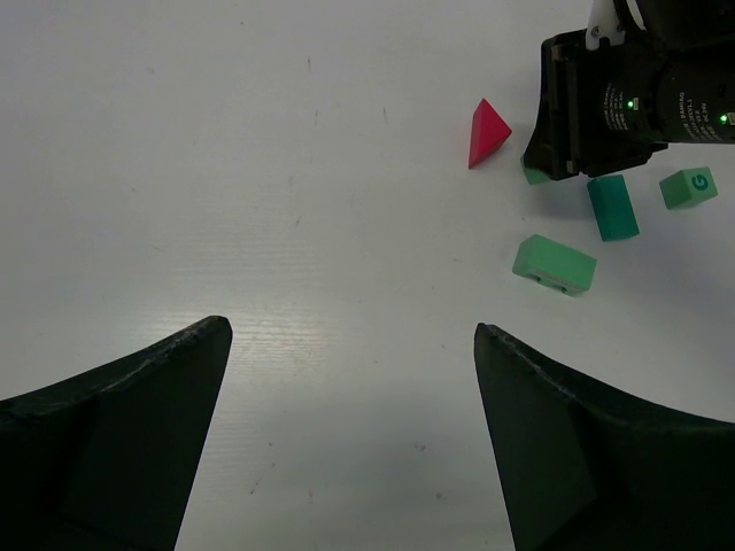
Q: Please verify whether the lens is less than 80 cm from the spot at pixel (132, 173).
A: Yes
Q: How long would a straight line from the spot at pixel (224, 115) to the green rectangular block at (555, 263) be?
A: 31.5 cm
Q: Measure the straight-line distance from the spot at pixel (440, 340) to the spot at pixel (271, 412).
A: 14.9 cm
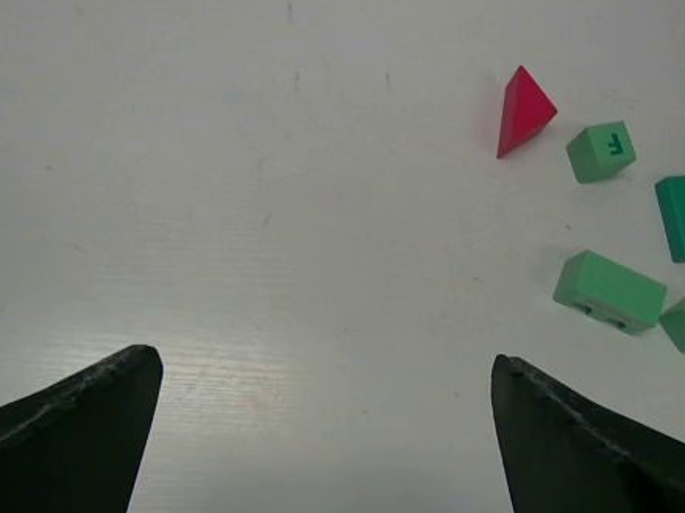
Q: Please verify whether the lens is less than 30 cm from the green cube at (601, 152).
A: No
Q: How long would a straight line from the spot at pixel (113, 229) to the light green rectangular block at (609, 290) be?
A: 31.0 cm
Q: Measure the straight-line distance from the green cube at (601, 152) to the spot at pixel (312, 223).
A: 19.6 cm
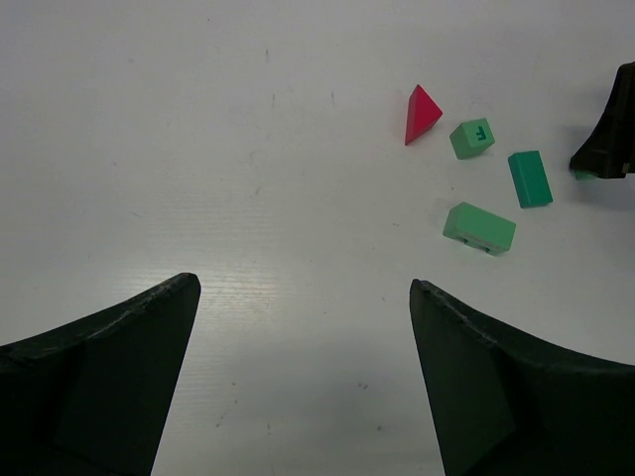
Q: Please verify whether the lens is less than 80 cm from the blocks at (480, 227).
A: Yes
Q: How long would a straight line from the spot at pixel (51, 197) to the blocks at (480, 227) be?
A: 40.9 cm
Q: Measure the straight-line distance from the spot at pixel (388, 414) to the spot at pixel (482, 59).
A: 40.5 cm
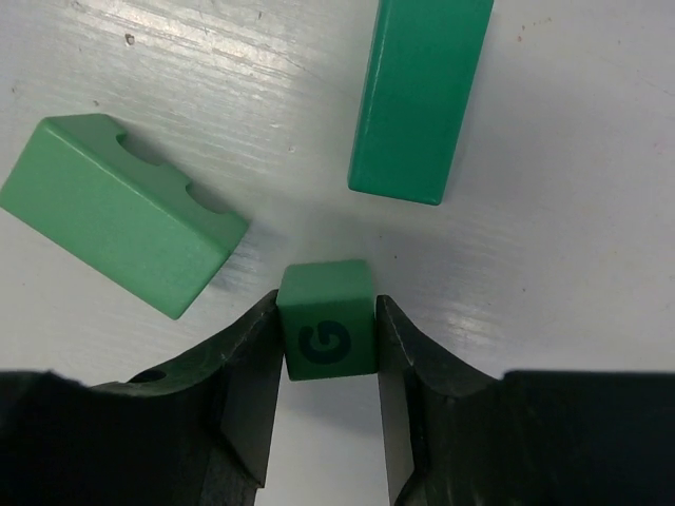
Q: Please verify whether the lens is less than 6 cm from the notched green block at (116, 216).
A: No
Q: How long would a straight line from the spot at pixel (574, 228) to the long green block at (422, 95) be?
A: 7.8 cm
Q: Measure the straight-line distance from the spot at pixel (467, 361) to the notched green block at (116, 216).
A: 13.7 cm
